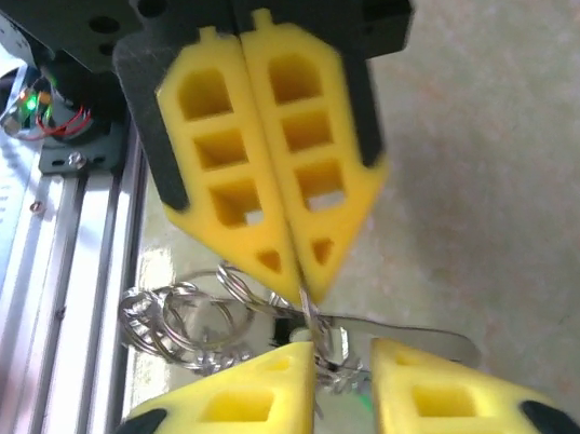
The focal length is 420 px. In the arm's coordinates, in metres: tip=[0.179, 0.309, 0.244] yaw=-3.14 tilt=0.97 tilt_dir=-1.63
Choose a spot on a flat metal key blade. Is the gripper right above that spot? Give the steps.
Flat metal key blade: at (419, 333)
Spot straight below the gripper: (317, 416)
Gap right in the picture ≈ 0.078 m
Gap up in the picture ≈ 0.057 m
Picture right, in the arm's axes = (cos(yaw), sin(yaw)) = (cos(-3.14), sin(-3.14)) = (-1.000, -0.002)
Picture up, in the arm's axes = (-sin(yaw), cos(yaw)) = (0.002, -1.000)
Move = gap right * picture right + gap up * picture up = 0.078 * (-1.000, -0.002) + 0.057 * (0.002, -1.000) = (-0.078, -0.057) m
Target = tip + move = (0.179, 0.309) + (-0.078, -0.057) = (0.101, 0.252) m
Distance to move = sqrt((-0.078)^2 + (-0.057)^2) = 0.097 m
Lined up (within 0.02 m)? 0.097 >= 0.02, so no
